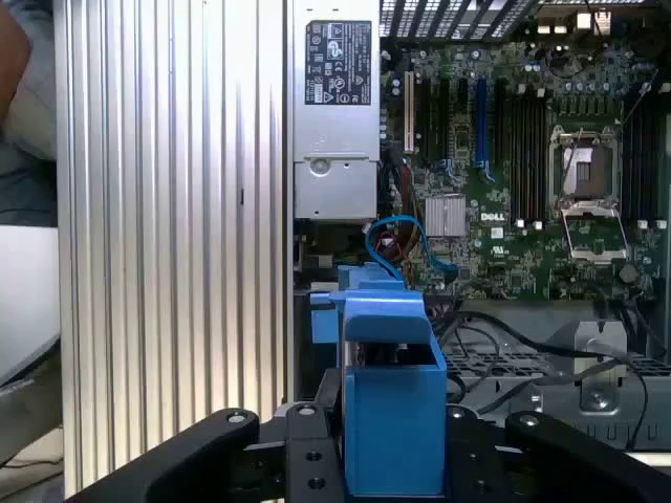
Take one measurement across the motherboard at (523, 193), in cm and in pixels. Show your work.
Physical size: about 28.0 cm
Edge pixels: (522, 298), (526, 43)
Size in the image = sqrt((526 - 522)^2 + (298 - 43)^2) = 255 px
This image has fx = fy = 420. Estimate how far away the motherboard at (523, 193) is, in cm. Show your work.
Depth = focal length * physical size / size in the image = 420 * 28.0 / 255 = 46.1 cm
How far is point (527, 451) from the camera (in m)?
0.10
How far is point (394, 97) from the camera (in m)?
0.45
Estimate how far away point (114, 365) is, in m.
0.48
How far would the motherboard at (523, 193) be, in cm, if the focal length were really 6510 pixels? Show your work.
Depth = focal length * physical size / size in the image = 6510 * 28.0 / 255 = 714.8 cm
